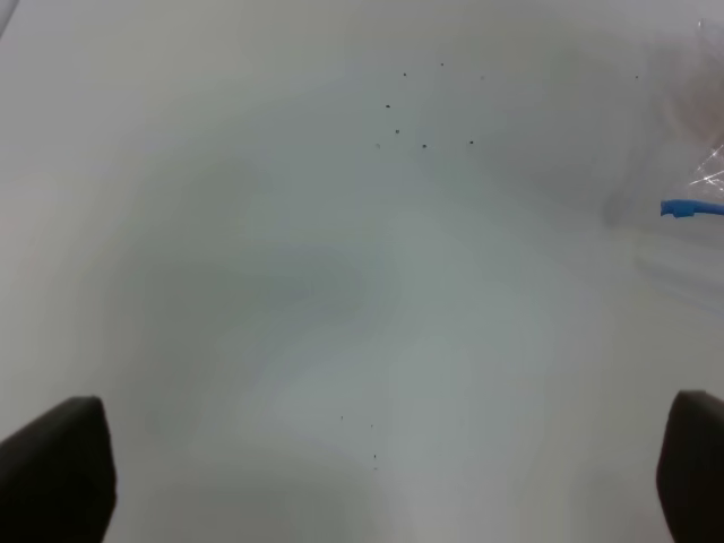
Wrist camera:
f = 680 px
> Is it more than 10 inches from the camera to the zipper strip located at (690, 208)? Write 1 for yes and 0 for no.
1
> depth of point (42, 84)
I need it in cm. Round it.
50 centimetres
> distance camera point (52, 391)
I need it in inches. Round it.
15 inches
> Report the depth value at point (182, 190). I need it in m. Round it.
0.46 metres
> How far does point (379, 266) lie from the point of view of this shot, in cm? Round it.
43 centimetres
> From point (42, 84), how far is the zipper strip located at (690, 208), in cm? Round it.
46 centimetres
